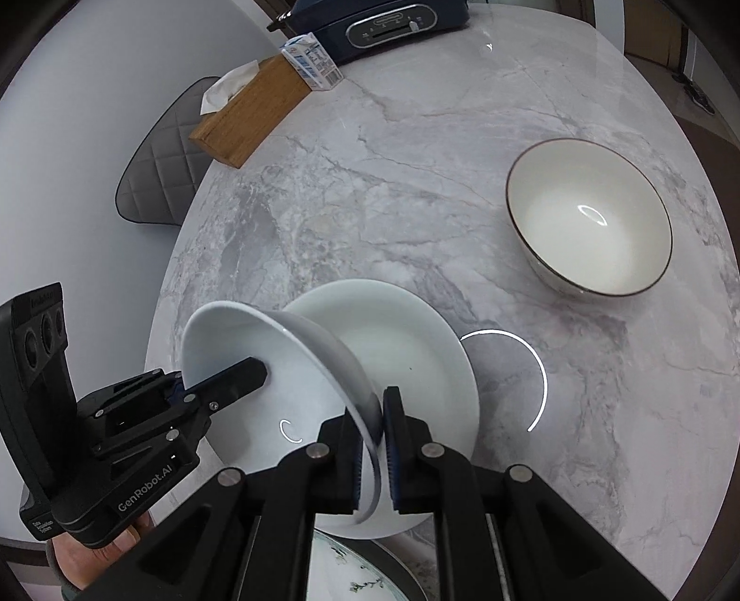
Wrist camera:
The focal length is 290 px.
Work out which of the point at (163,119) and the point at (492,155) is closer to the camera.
The point at (492,155), by the look of it.
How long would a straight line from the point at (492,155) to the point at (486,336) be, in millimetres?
They're about 173 millimeters apart.
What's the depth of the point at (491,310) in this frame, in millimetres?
The camera is 194 millimeters from the point at (491,310).
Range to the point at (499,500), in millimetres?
It's about 59 millimeters away.
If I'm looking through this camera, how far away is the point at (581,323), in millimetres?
About 164 millimeters.
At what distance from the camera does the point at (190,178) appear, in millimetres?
Maybe 660 millimeters.
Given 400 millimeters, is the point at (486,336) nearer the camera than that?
yes
